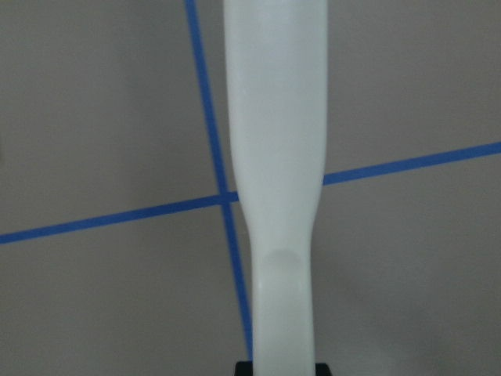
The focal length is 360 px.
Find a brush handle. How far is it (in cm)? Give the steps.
Location: (275, 37)
Edge pixels: (237, 187), (320, 187)
Span in the image = 320 - 237 = 83 px
Physical span: about 2.7 cm
Depth = focal length * physical span / span in the image = 360 * 2.7 / 83 = 11.7 cm
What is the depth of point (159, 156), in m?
0.35
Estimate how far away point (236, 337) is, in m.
0.36
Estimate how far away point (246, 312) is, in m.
0.36
